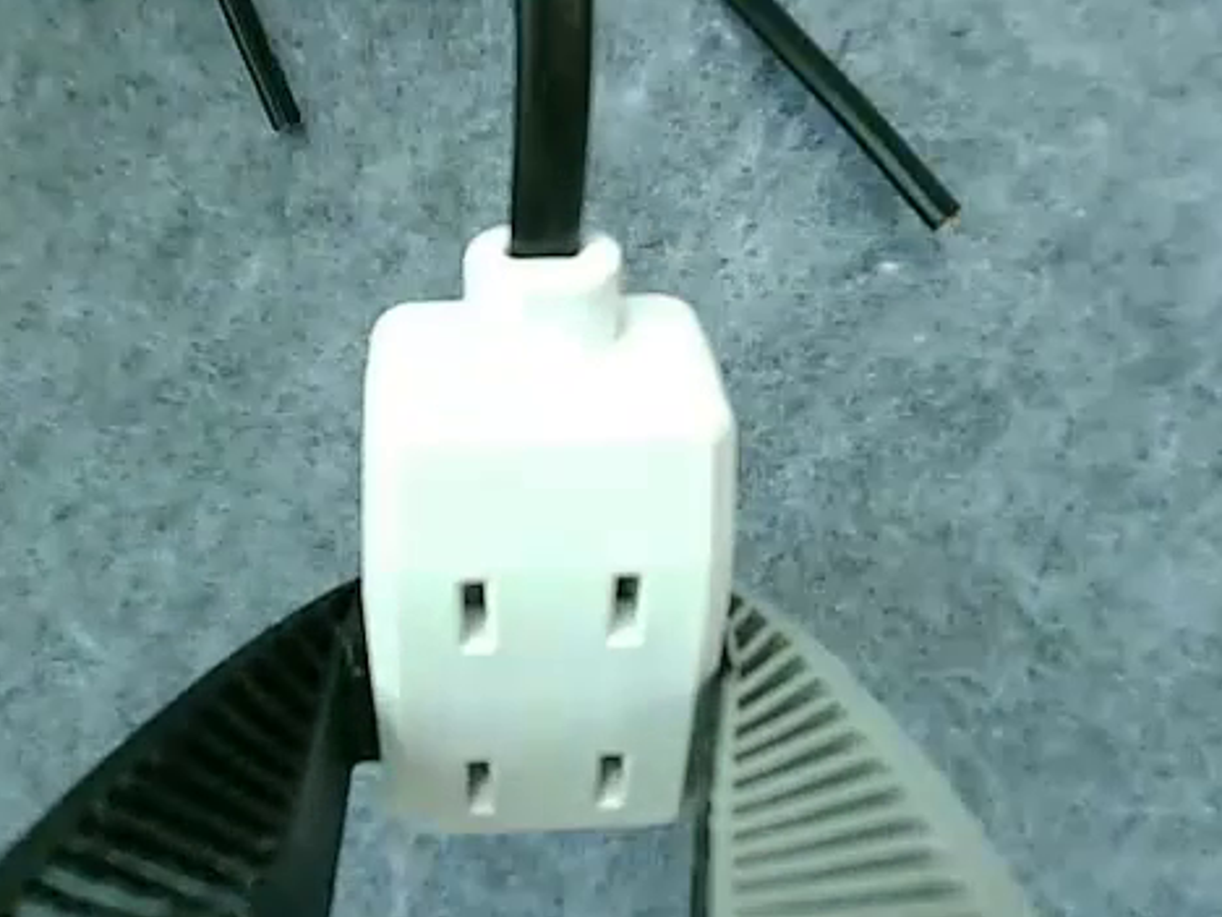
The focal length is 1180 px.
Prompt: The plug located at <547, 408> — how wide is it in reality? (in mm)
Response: 33 mm

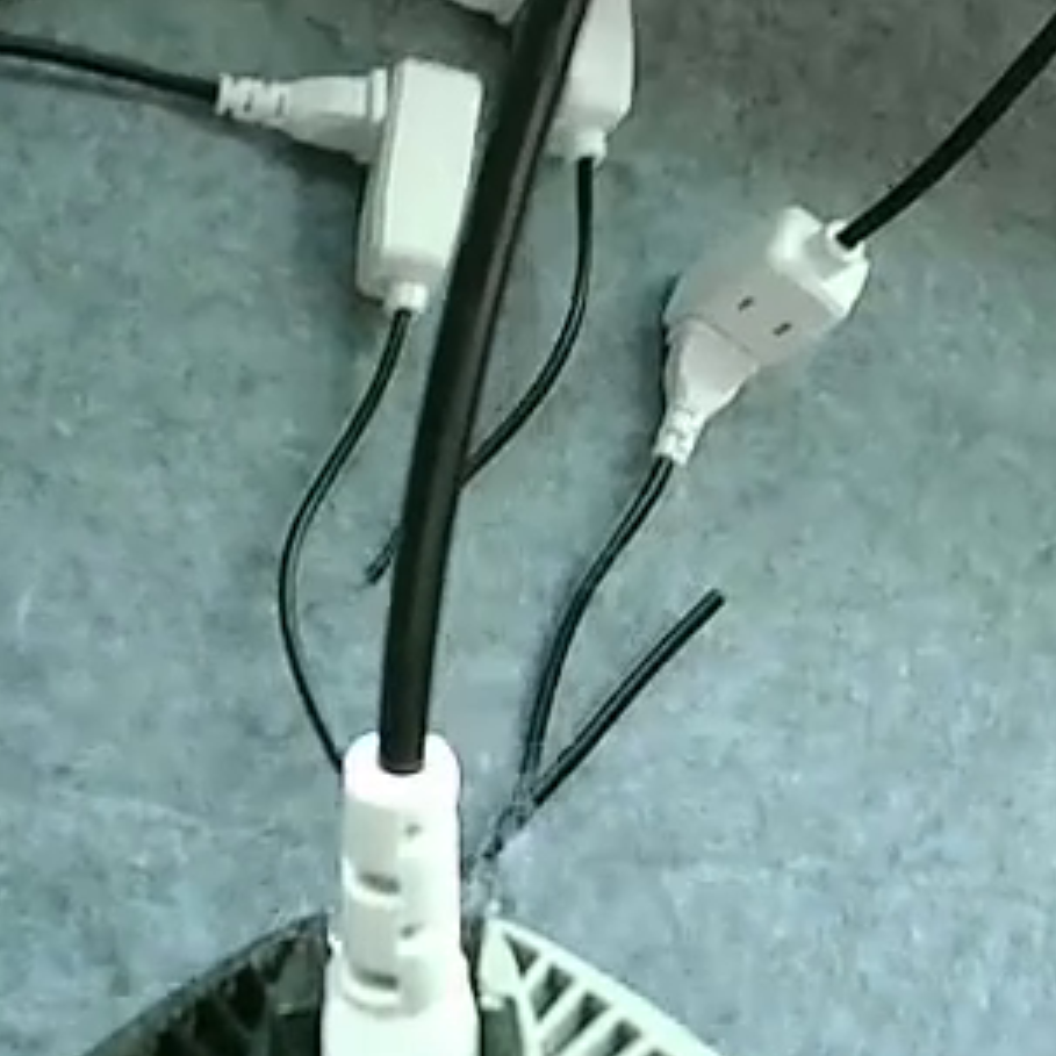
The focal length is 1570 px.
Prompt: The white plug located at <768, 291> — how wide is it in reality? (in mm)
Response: 32 mm

